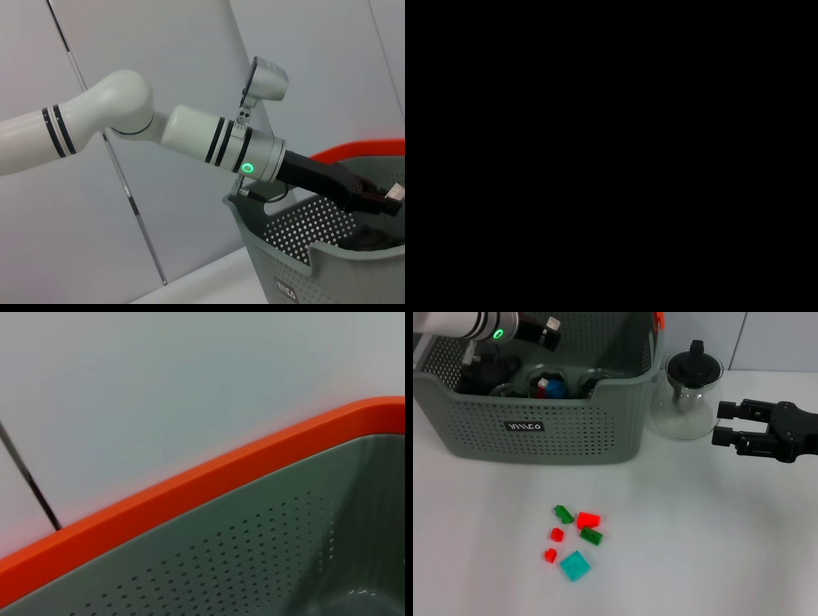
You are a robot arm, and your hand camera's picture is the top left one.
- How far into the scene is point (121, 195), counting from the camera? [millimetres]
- It's about 817 mm away.
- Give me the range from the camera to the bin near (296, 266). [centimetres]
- I'd estimate 38.2 cm.
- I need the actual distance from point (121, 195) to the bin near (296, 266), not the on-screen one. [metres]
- I get 0.513 m.
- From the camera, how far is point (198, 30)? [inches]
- Point (198, 30) sits about 33.2 in away.
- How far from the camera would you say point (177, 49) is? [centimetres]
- It's 83.2 cm away.
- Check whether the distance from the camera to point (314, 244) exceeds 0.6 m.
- No
